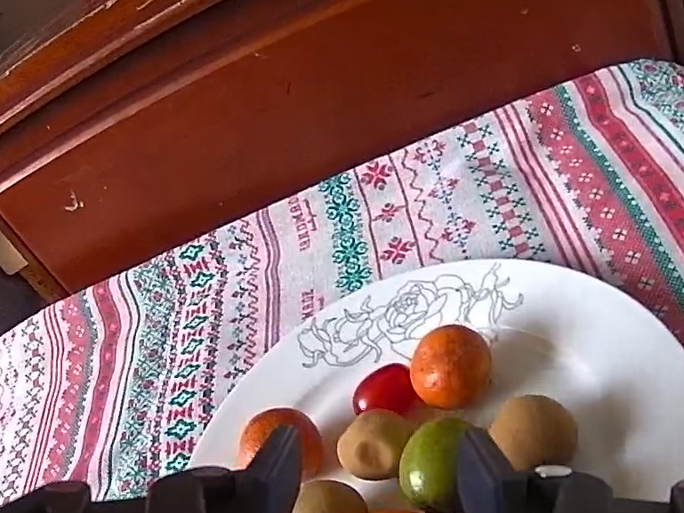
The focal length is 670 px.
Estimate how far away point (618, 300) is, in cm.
23.4
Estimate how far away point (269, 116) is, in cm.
35.7
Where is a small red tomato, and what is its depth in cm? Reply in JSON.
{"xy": [384, 388], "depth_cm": 24.7}
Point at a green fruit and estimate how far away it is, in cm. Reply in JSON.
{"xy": [429, 457], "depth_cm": 20.6}
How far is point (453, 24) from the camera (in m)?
0.324
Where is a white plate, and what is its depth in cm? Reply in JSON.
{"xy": [567, 336], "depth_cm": 24.0}
